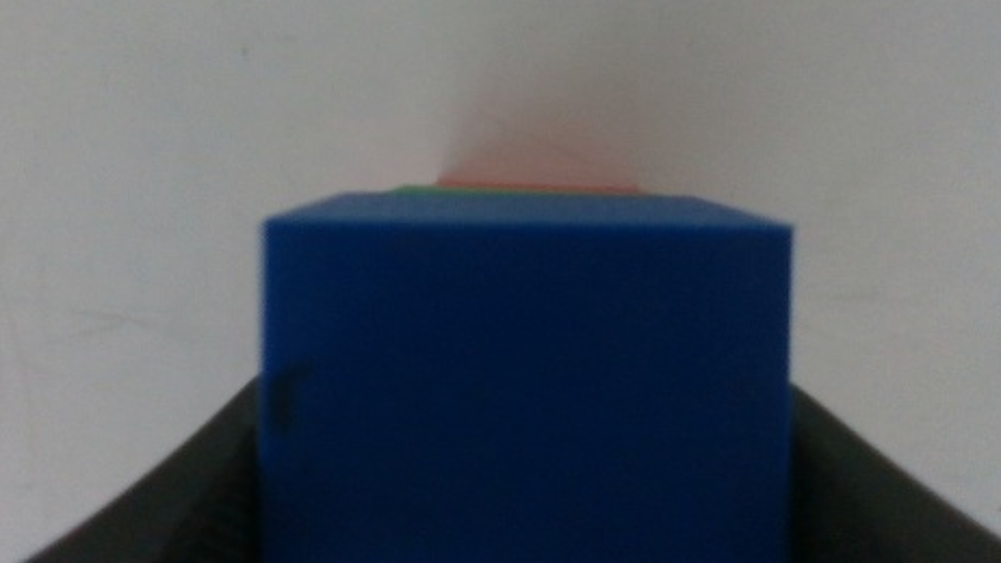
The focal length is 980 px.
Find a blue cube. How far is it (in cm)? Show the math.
Pixel: (523, 425)
Edge pixels: (263, 385), (789, 385)
Size in pixels = 789 - 263 = 526 px
Physical size: about 5.4 cm
Depth = focal length * physical size / size in pixels = 980 * 5.4 / 526 = 10.1 cm
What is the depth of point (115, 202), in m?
0.238
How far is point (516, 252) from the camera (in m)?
0.098
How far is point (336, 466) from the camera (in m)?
0.095
